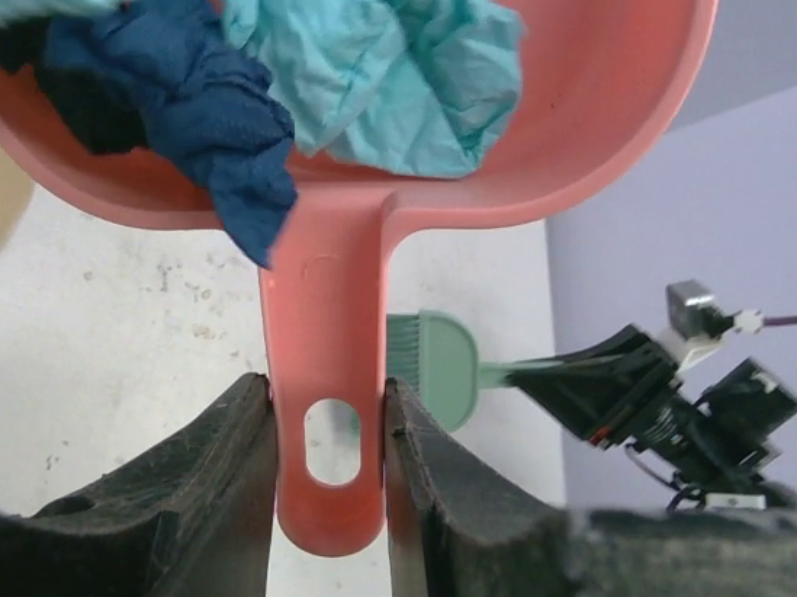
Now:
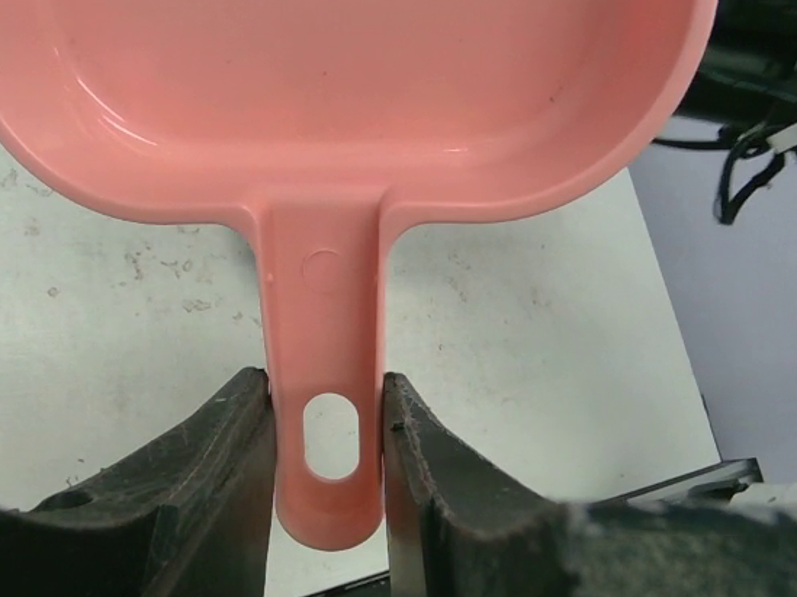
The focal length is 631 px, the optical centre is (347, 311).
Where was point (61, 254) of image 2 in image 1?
[105, 245]
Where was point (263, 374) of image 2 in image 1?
on the gripper
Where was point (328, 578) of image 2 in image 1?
out of view
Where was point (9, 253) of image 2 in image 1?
[61, 227]
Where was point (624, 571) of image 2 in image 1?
on the gripper
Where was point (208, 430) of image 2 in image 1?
on the gripper
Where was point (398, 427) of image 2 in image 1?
on the gripper
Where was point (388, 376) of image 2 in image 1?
on the gripper
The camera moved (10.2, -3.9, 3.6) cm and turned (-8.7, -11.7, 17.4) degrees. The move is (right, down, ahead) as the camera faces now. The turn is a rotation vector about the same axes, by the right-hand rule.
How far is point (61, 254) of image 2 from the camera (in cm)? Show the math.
Same point in image 1: (105, 245)
Lens distortion: small
Corrected for the turn = (105, 245) rotated by (8.7, 11.7, -17.4) degrees = (217, 208)
Disparity in x = 217 - 61 = 156 px
Pixels from centre = 217 - 347 = -130 px
Depth = (focal length × move right - pixels from centre × move ahead) / disparity = (631 × 10.2 - (-130) × 3.6) / 156 = (6436.2 - (-468)) / 156 = 6904.2 / 156 = 44.3 cm
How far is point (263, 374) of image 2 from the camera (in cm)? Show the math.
Same point in image 1: it moves with the camera, so can't triangulate
Depth ≈ 13.6 cm
